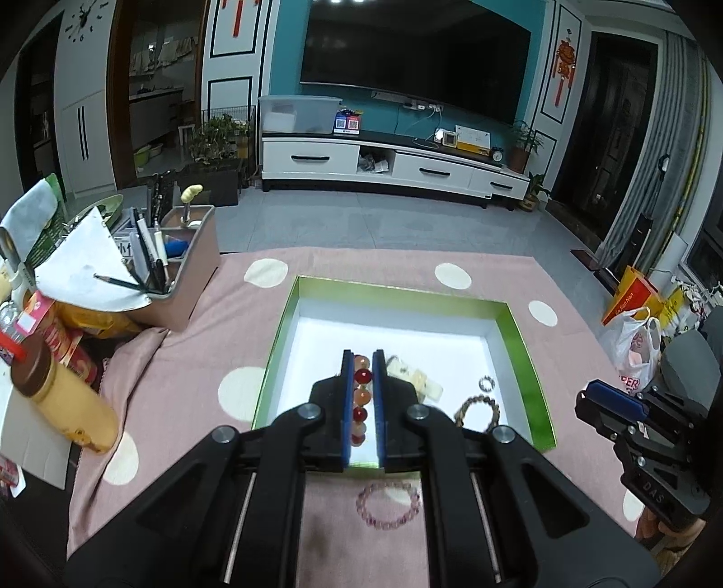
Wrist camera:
Which one is deeper in the image, pixel (357, 135) or pixel (471, 390)?
Pixel (357, 135) sits farther back.
Tell me the distance between the camera and pixel (226, 246). Report lengths in m.
About 1.2m from the camera.
What's the depth of pixel (225, 345) in this frame (m)?
Looks like 0.3m.
More than 0.2m between the camera and pixel (402, 282)? Write 1 for yes and 0 for no.
1
How far away does pixel (441, 234) sit from the point where this was shot (m)?
I'd say 1.6m.
How far from the camera would you say pixel (313, 244) is (m)?
It's 1.3m away.
